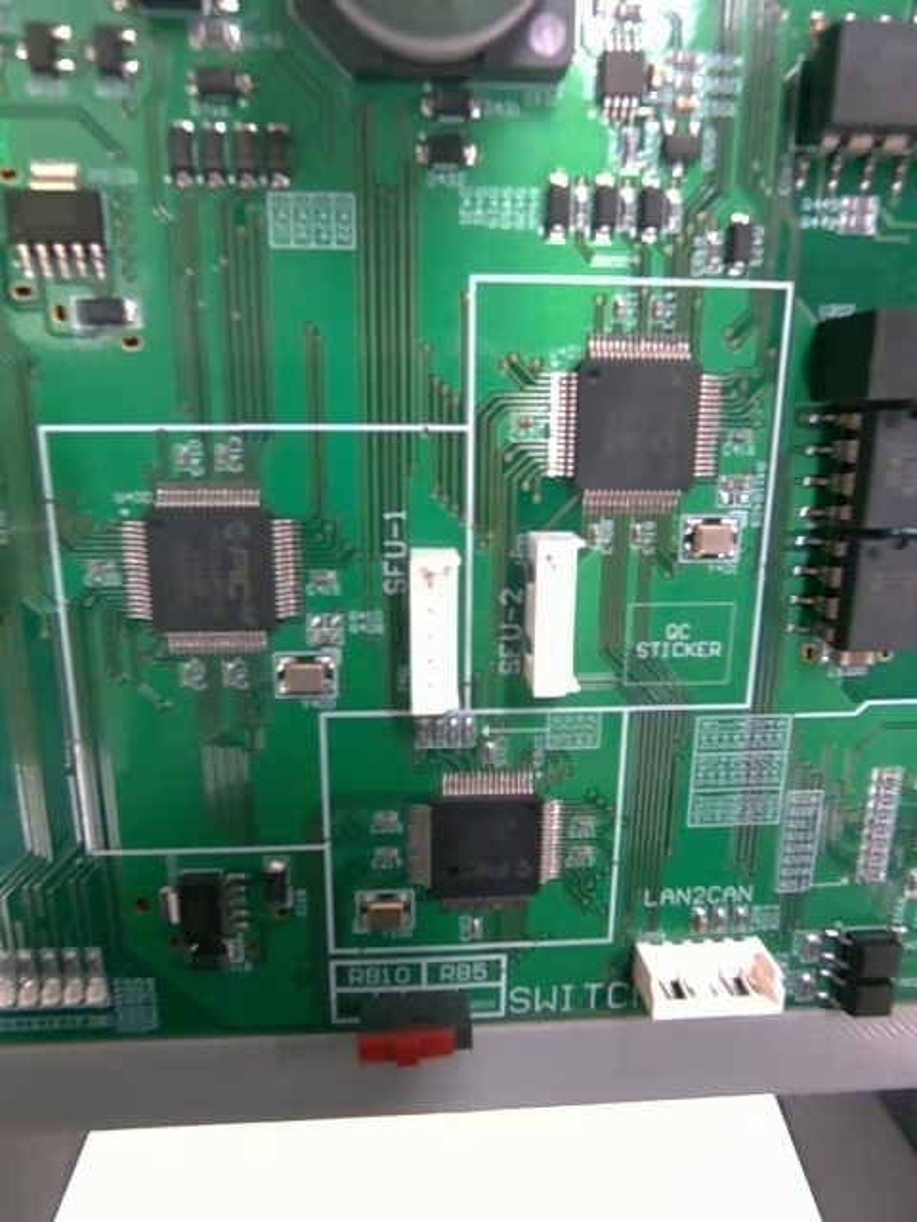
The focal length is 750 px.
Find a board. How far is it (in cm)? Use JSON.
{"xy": [295, 422], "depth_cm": 5.8}
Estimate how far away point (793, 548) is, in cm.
6.3
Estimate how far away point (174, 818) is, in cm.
6.5
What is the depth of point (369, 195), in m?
0.05
